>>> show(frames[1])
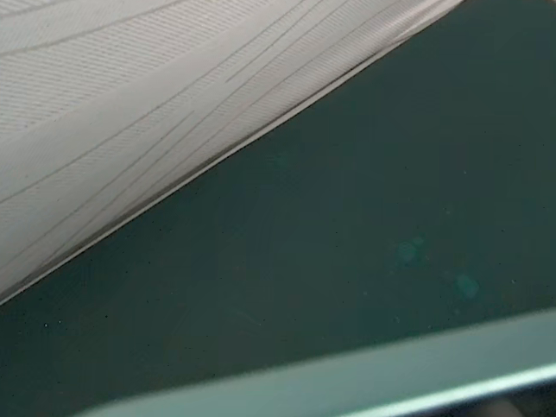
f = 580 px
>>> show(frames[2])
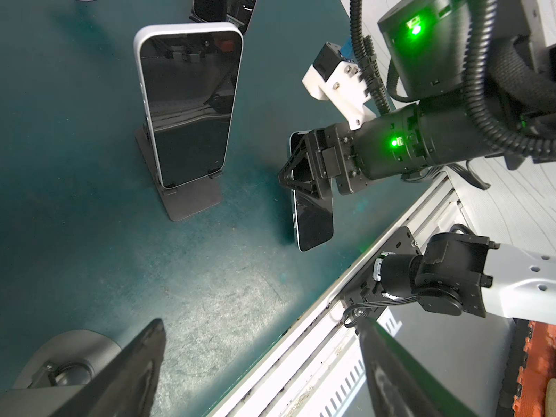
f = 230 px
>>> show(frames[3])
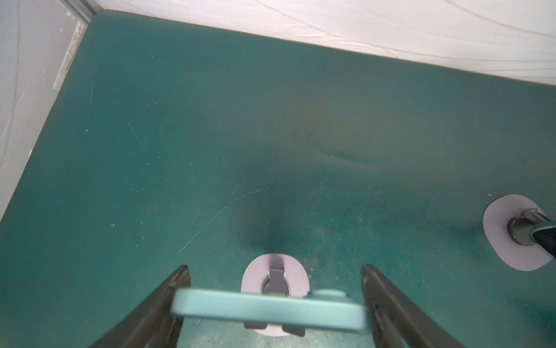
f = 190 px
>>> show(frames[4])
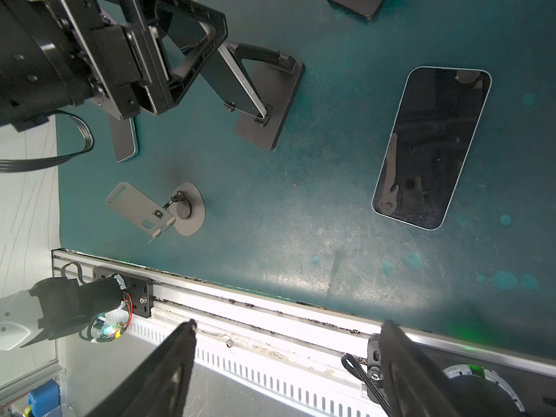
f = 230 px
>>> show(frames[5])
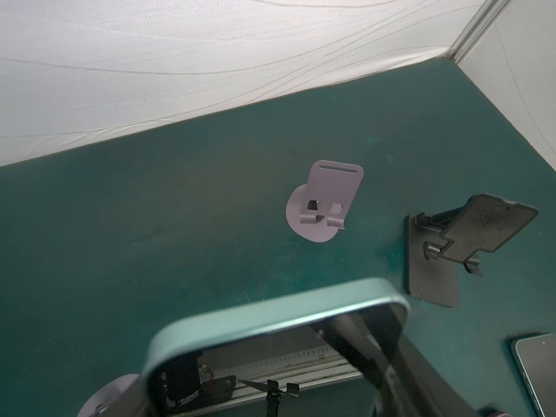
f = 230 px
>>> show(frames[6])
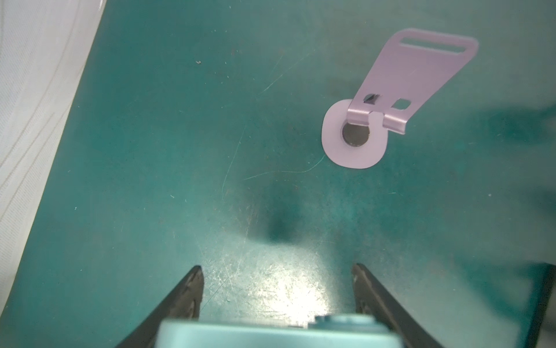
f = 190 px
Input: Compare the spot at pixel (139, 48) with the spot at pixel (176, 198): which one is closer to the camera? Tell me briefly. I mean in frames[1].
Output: The closer one is the spot at pixel (139, 48).
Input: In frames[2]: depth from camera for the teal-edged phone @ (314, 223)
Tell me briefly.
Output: About 13.3 in from the camera.
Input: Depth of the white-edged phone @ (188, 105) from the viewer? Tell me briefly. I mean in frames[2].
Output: It's roughly 6.8 in from the lens.
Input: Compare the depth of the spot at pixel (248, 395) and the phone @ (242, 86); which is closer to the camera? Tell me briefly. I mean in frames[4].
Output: The phone @ (242, 86), I think.
